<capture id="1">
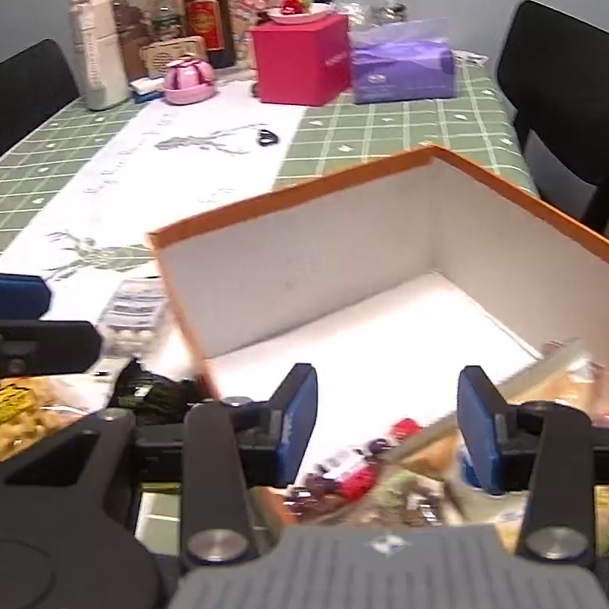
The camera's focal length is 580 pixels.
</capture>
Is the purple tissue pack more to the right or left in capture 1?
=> right
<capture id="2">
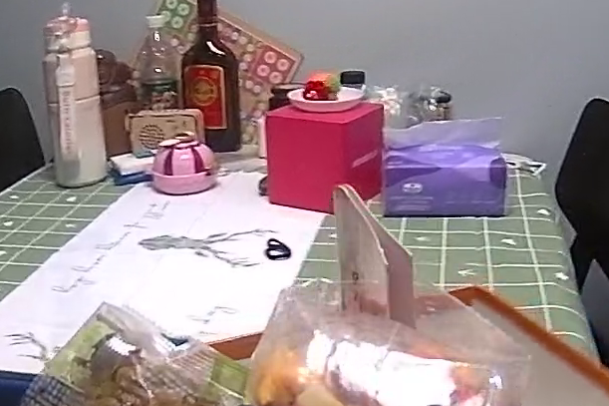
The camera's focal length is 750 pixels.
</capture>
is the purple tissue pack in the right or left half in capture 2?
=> right
